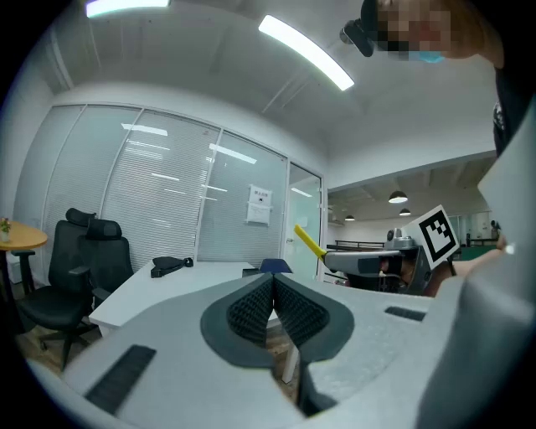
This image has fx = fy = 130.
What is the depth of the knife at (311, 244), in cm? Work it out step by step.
Real size ≈ 6.4 cm
Endpoints: (295, 228), (323, 256)
Size in pixels = √((323 − 295)² + (256 − 228)²) = 40 px
Depth = focal length × real size ÷ size in pixels = 130 × 6.4 ÷ 40 = 20.8 cm
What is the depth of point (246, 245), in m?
1.444
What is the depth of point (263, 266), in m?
1.314
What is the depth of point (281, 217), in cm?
174.3
